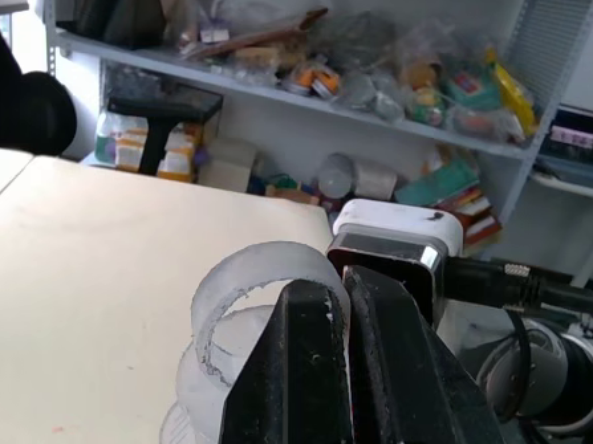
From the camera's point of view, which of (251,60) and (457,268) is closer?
(457,268)

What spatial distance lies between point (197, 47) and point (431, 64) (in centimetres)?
66.5

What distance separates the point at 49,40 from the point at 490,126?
1206mm

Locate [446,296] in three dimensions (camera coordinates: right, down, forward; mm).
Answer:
(49, 24, 170)

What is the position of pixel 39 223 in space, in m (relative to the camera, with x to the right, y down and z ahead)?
(-0.259, 0.002, 0.519)

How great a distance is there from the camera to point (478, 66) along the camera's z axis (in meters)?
1.546

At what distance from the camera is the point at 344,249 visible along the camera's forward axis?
6.39 inches

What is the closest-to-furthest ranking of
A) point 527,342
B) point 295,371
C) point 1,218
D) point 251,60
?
point 295,371, point 527,342, point 1,218, point 251,60

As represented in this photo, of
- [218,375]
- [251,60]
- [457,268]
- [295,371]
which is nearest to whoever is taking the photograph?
[295,371]

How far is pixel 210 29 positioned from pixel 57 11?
40.3 centimetres

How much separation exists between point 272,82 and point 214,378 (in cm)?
137.8

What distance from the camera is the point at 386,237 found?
166 mm

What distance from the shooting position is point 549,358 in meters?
0.287

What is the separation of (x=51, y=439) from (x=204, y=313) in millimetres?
269

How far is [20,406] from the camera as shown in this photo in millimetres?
321

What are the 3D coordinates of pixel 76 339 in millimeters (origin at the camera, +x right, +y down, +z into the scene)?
(-167, 90, 388)

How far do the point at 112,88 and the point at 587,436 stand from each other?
1.573m

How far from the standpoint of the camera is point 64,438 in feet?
1.010

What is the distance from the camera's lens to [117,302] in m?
0.439

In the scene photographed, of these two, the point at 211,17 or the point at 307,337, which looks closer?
the point at 307,337

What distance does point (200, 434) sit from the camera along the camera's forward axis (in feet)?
0.338

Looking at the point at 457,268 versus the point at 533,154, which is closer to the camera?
the point at 457,268

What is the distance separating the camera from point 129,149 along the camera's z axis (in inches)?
59.93
